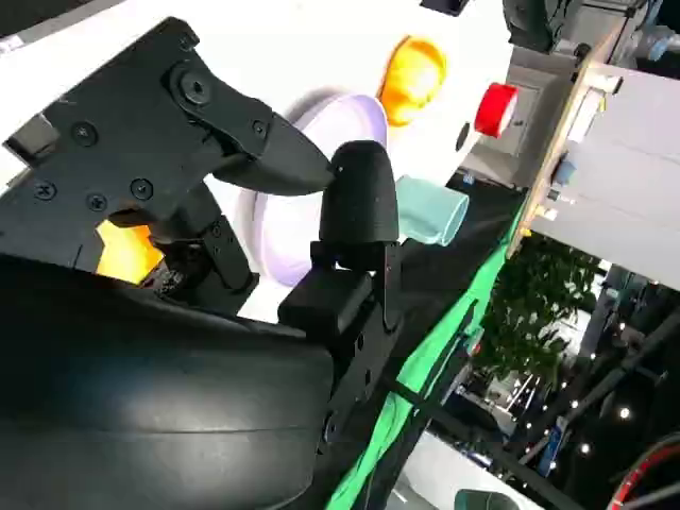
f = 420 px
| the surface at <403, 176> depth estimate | 0.61 meters |
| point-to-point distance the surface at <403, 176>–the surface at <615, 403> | 4.80 meters |
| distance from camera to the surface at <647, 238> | 2.25 meters |
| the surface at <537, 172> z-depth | 2.12 meters |
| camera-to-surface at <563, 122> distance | 1.82 meters |
